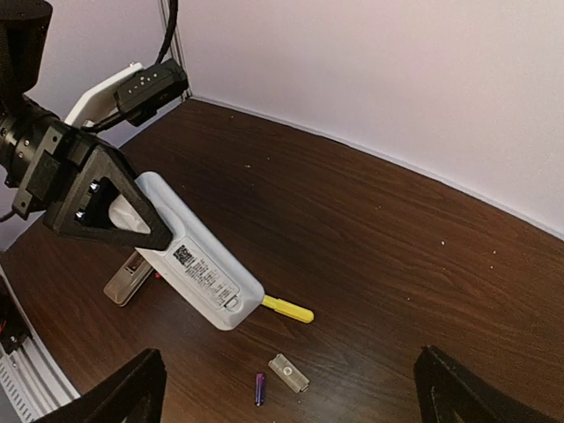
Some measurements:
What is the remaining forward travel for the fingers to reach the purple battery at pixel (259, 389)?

Looks like 150 millimetres.

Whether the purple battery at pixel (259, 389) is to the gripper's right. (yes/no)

no

